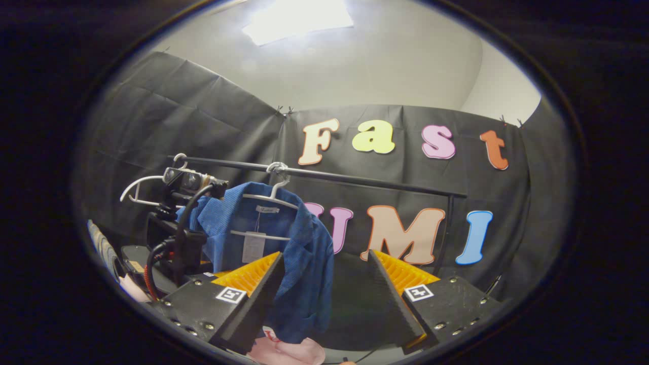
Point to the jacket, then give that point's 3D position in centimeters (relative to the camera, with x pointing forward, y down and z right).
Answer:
(304, 254), at (37.8, 19.6, -5.3)

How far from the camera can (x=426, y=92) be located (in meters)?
0.830

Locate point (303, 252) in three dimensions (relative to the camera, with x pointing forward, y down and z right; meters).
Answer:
(0.378, 0.190, -0.057)

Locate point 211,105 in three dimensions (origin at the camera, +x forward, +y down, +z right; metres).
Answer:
(0.665, -0.552, -0.690)

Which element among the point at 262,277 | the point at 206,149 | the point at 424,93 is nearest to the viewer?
the point at 262,277

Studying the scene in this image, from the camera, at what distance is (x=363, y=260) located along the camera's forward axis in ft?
2.121

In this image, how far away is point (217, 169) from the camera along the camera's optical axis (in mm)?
752

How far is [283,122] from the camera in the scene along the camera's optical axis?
4.036 feet

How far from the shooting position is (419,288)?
62 millimetres

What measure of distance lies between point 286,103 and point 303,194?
1085 millimetres

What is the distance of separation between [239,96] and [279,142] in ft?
1.709

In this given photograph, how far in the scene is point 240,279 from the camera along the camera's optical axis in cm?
8.1

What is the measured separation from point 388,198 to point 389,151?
0.941 feet

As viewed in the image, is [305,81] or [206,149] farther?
[305,81]

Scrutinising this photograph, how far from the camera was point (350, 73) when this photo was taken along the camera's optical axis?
1.017m

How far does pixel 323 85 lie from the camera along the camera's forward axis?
1.157 metres

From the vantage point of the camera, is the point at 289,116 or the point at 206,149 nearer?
the point at 206,149

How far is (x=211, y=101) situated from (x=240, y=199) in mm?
905
